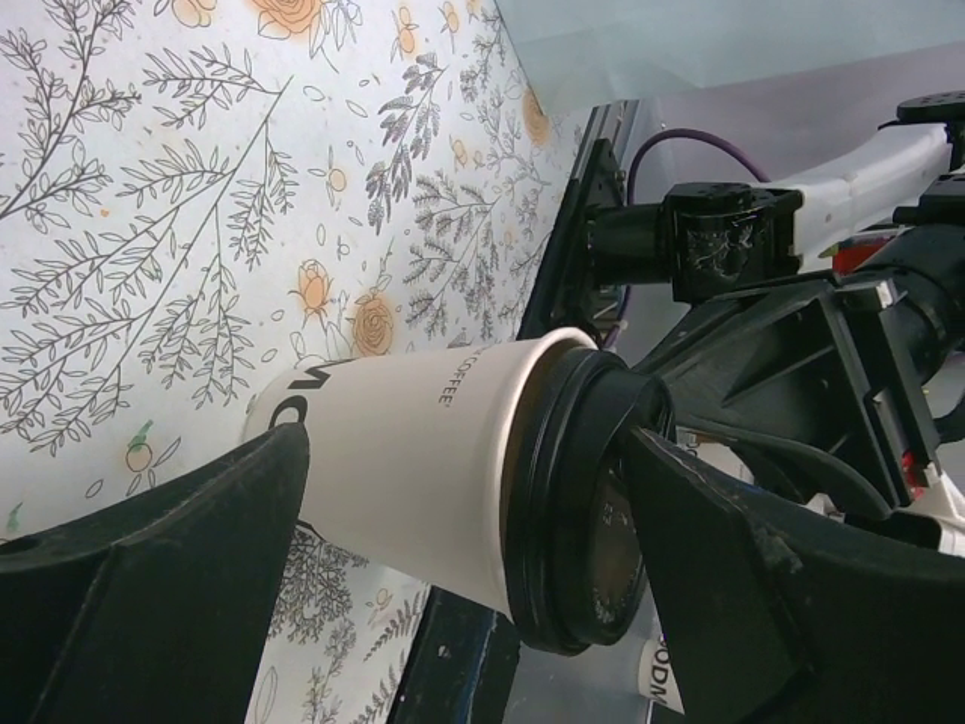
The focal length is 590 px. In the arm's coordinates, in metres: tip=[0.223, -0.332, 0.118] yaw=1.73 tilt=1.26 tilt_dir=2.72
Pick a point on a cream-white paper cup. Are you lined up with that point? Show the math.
Cream-white paper cup: pixel (407, 429)
Where the gripper would land if it went straight down: (465, 438)
Gap right in the picture ≈ 0.001 m
Gap up in the picture ≈ 0.002 m
Picture right, in the arm's axes = (cos(yaw), sin(yaw)) = (cos(1.73), sin(1.73)) = (-0.159, 0.987)
Picture up, in the arm's axes = (-sin(yaw), cos(yaw)) = (-0.987, -0.159)
Move = gap right × picture right + gap up × picture up = 0.001 × (-0.159, 0.987) + 0.002 × (-0.987, -0.159) = (-0.002, 0.001) m
Goal = tip + move = (0.223, -0.332) + (-0.002, 0.001) = (0.221, -0.331) m
Length of the move = √((-0.002)² + 0.001²) = 0.002 m
Lined up (within 0.02 m)? 0.002 < 0.02, so yes
